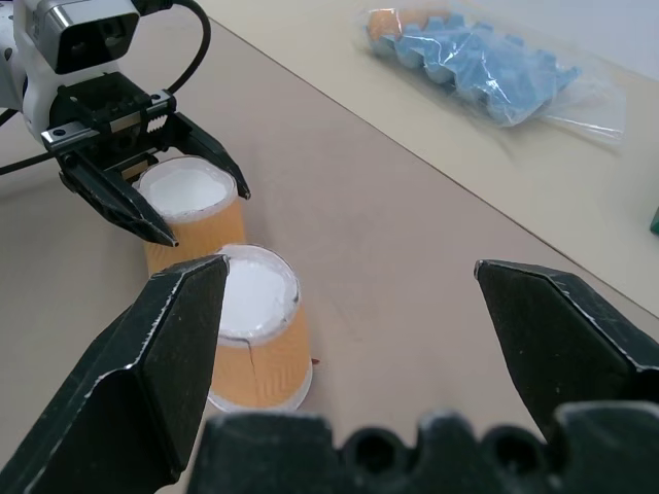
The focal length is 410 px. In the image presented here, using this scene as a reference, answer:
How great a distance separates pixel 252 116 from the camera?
1.357ft

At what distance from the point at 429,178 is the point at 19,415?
339 millimetres

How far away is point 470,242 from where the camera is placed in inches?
12.89

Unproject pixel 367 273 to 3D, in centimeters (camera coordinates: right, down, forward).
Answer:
(3.1, 2.1, 29.6)

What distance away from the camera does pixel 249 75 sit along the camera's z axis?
0.47 m

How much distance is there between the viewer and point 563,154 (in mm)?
418

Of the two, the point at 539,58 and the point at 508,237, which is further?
the point at 539,58

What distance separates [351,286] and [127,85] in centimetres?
19.2

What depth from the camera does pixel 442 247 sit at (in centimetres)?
32.0

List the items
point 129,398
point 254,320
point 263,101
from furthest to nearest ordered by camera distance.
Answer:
point 263,101 → point 254,320 → point 129,398

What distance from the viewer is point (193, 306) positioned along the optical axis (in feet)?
0.25

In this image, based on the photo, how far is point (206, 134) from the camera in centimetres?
27.4

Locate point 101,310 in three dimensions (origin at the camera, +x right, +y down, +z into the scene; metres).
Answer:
(-0.138, 0.041, 0.252)

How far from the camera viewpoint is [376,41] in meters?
0.51

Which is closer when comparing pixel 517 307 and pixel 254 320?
pixel 517 307

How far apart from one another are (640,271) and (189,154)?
354 millimetres

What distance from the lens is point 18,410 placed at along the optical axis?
0.21 m

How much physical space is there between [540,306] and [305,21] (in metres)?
0.60

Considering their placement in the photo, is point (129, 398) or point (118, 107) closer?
point (129, 398)

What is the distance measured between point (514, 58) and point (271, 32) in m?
0.31

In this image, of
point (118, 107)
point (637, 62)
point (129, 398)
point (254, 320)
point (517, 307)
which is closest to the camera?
point (129, 398)

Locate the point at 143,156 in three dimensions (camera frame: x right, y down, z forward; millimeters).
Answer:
(-118, -57, 266)

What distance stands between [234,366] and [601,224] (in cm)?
33.6
